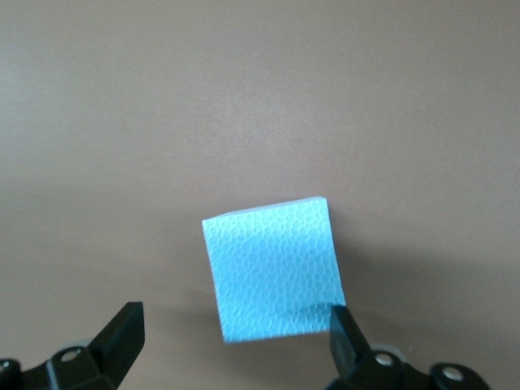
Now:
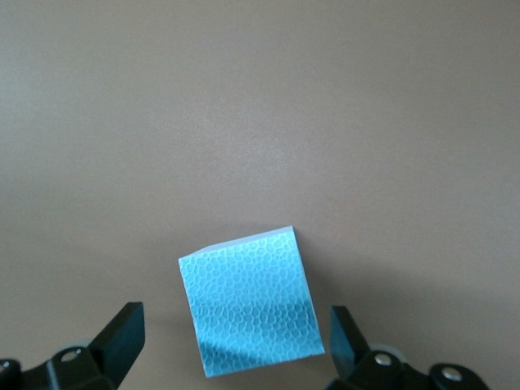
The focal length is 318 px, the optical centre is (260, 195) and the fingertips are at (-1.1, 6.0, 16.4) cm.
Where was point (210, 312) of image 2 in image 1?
[233, 277]
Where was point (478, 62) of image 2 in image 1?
out of view
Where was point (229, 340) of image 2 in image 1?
[251, 307]
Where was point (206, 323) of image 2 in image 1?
[229, 288]
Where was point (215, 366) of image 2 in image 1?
[235, 332]
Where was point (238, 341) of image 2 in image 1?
[261, 308]
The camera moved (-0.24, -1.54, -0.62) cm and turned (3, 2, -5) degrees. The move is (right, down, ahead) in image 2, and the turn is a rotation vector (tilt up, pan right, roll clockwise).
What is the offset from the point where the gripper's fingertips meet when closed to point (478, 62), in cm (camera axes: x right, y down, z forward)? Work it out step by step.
Same point in image 1: out of view, so can't triangulate
Depth ~ 20.8 cm
Right of the camera ~ 14.4 cm
Down from the camera ~ -8.8 cm
From the fingertips = (right, down, depth) - fingertips = (14.4, -8.8, 20.8) - (-1.1, 6.0, 16.4) = (15.5, -14.8, 4.4) cm
Between the fingers? no
